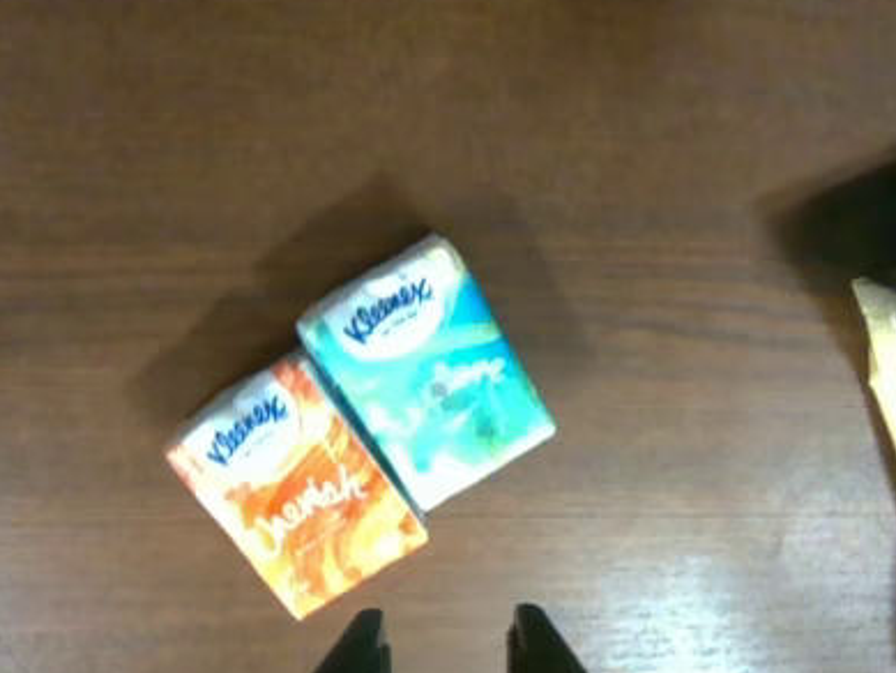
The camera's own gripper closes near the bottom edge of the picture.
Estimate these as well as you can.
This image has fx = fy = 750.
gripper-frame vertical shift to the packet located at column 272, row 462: down 52 millimetres
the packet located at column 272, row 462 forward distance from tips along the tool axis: 127 millimetres
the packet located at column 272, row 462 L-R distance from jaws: left 56 millimetres
